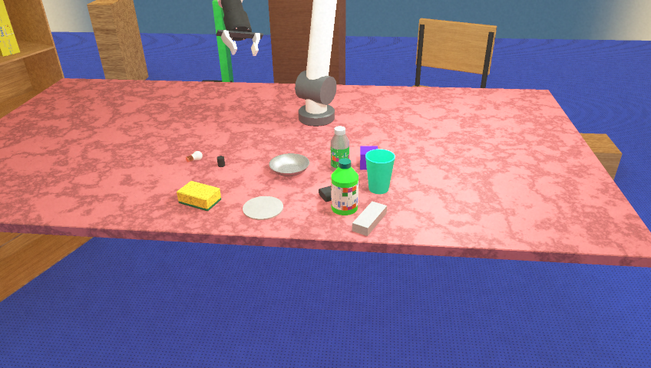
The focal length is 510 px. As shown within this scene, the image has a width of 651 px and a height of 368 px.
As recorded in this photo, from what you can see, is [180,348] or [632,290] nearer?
[180,348]

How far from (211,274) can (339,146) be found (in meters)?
1.222

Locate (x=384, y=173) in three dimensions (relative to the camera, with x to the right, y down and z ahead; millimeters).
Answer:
(148, -26, 1295)

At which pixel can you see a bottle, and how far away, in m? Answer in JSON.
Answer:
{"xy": [338, 147], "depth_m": 1.387}

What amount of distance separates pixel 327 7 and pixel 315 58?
0.518 ft

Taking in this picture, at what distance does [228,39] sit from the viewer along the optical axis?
1.347 m

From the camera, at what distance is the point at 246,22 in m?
1.372

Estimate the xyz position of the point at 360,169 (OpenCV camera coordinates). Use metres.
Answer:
(0.098, -0.040, 1.444)

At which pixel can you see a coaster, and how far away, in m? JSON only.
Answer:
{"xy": [262, 208], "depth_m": 1.281}

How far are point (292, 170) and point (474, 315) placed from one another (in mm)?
1130

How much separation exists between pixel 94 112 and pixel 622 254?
1.673m

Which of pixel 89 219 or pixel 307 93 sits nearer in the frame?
pixel 89 219

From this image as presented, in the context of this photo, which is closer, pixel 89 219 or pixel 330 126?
pixel 89 219

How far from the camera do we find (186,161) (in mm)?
1486

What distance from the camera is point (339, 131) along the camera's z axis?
1.373 meters

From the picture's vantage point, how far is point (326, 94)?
5.424 ft

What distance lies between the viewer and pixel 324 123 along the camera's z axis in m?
1.688

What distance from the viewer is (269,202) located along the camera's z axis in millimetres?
1304

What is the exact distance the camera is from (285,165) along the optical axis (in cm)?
146.1

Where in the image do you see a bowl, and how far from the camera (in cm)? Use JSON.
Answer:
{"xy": [289, 164], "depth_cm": 146.6}
